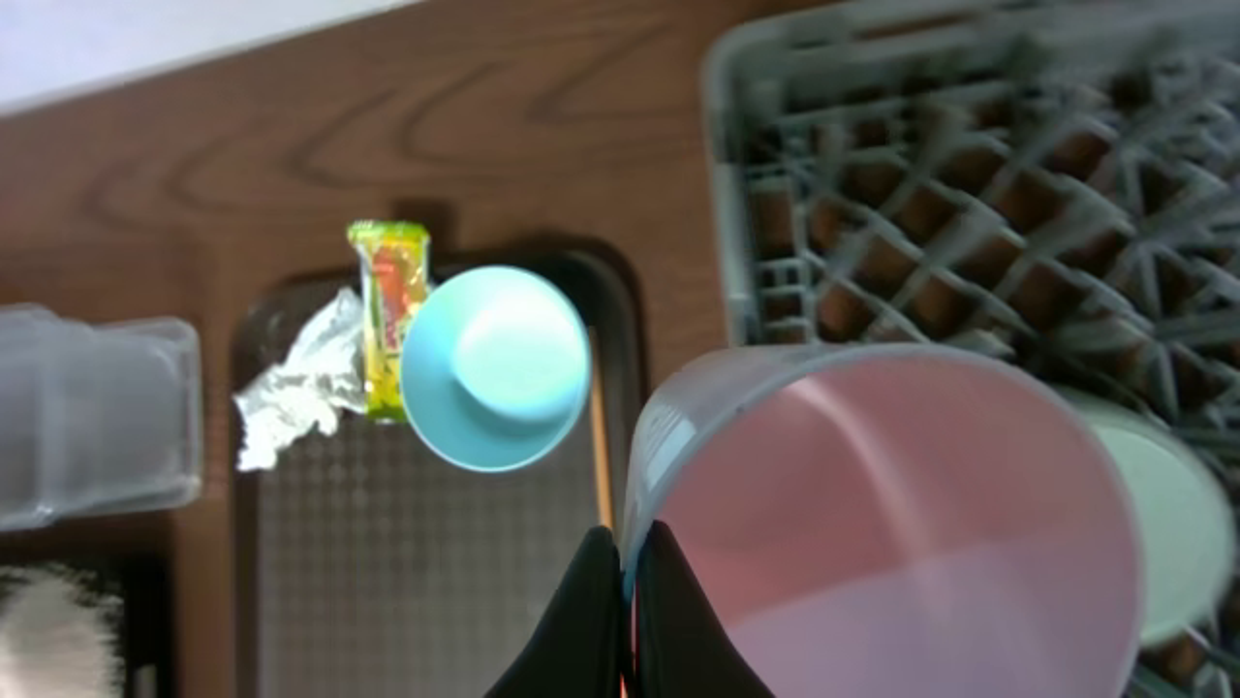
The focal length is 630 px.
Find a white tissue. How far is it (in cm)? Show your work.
Pixel: (295, 398)
Edge pixels: (236, 467), (361, 339)
Span in pixels = sqrt((361 - 236)^2 + (467 - 339)^2) = 179 px
Real span ≈ 12.1 cm
Distance from the camera = focal length * real span / span in pixels = 630 * 12.1 / 179 = 42.6 cm
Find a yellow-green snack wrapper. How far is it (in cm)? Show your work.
Pixel: (390, 243)
Edge pixels: (389, 222), (389, 417)
Span in pixels = 417 - 222 = 195 px
Real span ≈ 12.8 cm
Distance from the camera = focal length * real span / span in pixels = 630 * 12.8 / 195 = 41.4 cm
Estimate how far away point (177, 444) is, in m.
0.463
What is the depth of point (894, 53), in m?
0.322
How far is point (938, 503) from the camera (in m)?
0.131
